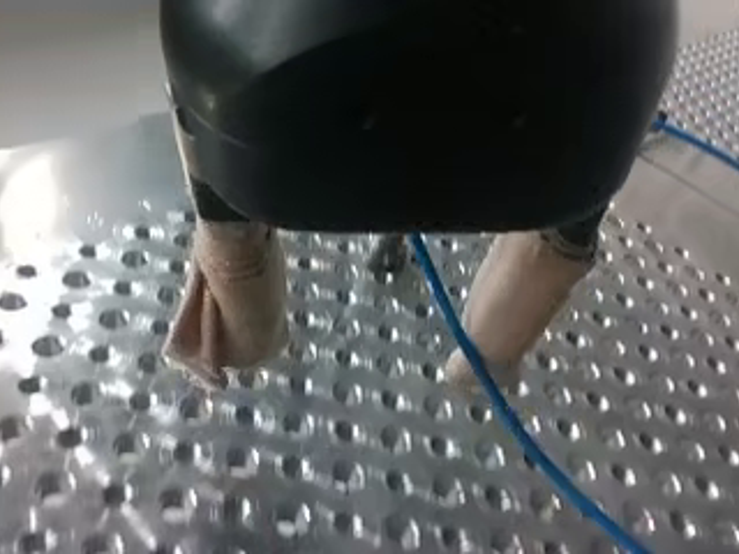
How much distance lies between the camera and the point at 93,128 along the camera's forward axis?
28.1cm

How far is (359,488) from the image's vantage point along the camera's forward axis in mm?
185

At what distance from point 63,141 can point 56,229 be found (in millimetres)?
54

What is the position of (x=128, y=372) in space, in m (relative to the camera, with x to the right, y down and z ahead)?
(-0.068, 0.027, 0.193)

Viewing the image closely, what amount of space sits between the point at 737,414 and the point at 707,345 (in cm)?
3.6

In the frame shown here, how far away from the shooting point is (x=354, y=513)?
179 mm

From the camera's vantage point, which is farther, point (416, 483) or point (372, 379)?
point (372, 379)

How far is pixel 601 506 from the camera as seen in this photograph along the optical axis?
0.20 metres

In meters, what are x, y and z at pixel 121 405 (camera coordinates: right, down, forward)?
(-0.067, 0.034, 0.185)

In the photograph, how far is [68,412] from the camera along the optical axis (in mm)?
179

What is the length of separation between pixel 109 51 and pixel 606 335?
0.840 ft

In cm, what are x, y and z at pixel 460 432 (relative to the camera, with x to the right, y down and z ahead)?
(2.7, 4.6, 20.9)

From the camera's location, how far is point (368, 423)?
202 millimetres

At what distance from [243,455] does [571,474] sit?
97 millimetres

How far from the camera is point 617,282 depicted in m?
0.29

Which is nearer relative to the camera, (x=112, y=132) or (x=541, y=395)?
(x=541, y=395)

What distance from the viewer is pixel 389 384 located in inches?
8.50

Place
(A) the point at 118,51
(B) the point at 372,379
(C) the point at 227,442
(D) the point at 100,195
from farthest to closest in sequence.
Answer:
(A) the point at 118,51 → (D) the point at 100,195 → (B) the point at 372,379 → (C) the point at 227,442

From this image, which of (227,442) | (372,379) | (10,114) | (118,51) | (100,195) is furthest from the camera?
(118,51)

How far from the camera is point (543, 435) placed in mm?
217

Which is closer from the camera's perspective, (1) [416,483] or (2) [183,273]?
(1) [416,483]

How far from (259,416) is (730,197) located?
302 mm

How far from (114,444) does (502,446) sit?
4.33 inches
